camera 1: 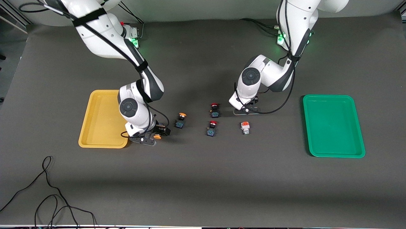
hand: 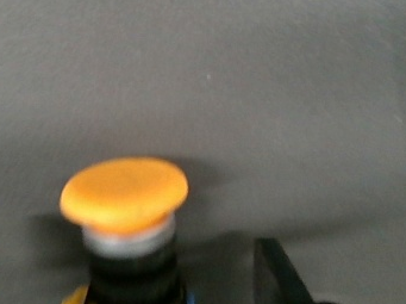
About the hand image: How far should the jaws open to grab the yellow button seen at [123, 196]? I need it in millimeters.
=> 40
